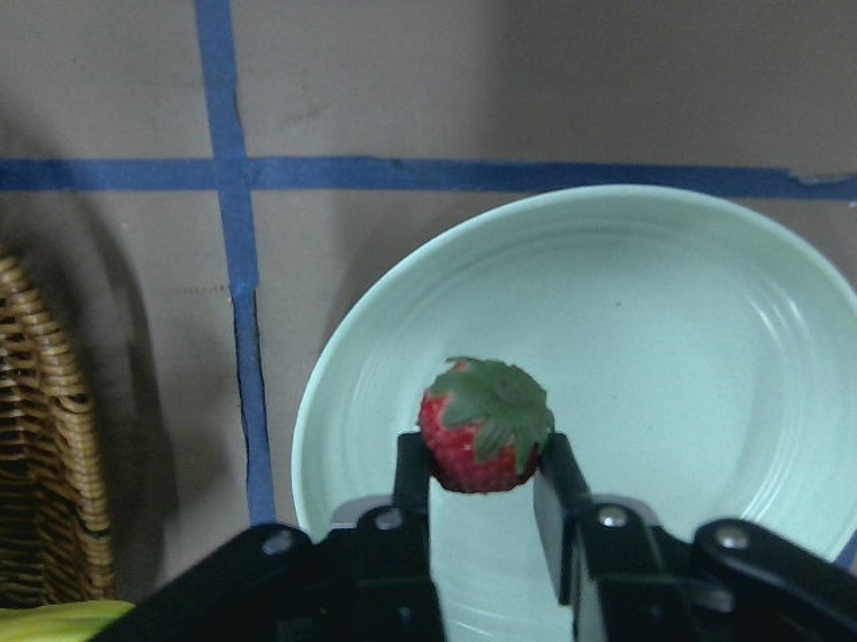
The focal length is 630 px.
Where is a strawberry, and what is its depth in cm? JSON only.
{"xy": [486, 417], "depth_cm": 13.9}
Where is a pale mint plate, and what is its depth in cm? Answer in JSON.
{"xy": [686, 333], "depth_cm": 20.9}
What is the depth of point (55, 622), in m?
0.156
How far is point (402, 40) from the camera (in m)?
0.178
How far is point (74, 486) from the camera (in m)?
0.186
